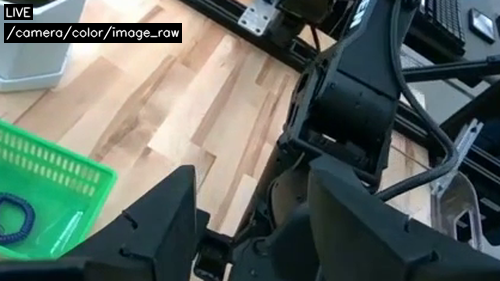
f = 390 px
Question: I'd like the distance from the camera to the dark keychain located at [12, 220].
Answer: The dark keychain located at [12, 220] lies at roughly 15.2 inches from the camera.

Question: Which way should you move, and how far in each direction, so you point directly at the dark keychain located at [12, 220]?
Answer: Relative to where the gripper currently aims, the dark keychain located at [12, 220] lies 8.7 inches to the left and 6.8 inches down.

